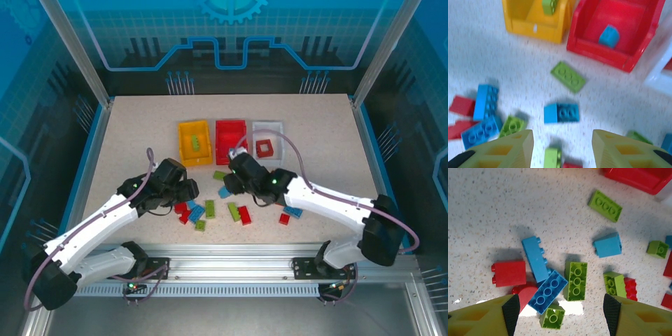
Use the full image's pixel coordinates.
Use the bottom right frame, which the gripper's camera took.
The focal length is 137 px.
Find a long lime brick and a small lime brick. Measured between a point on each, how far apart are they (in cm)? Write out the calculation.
Long lime brick: pixel (575, 280), depth ≈ 22.9 cm
Small lime brick: pixel (552, 317), depth ≈ 21.6 cm
Offset in the image plane ≈ 6.9 cm
Depth offset = 22.9 - 21.6 = 1.3 cm
Straight-line distance = sqrt(offset in the image plane^2 + depth offset^2) = sqrt(6.9^2 + 1.3^2) = 7.0 cm
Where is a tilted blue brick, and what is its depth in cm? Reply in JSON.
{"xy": [547, 292], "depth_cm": 20.9}
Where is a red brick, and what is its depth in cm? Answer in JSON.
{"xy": [510, 273], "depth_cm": 17.8}
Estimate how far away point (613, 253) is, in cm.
23.2
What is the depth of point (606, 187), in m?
0.258
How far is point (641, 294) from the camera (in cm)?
30.2
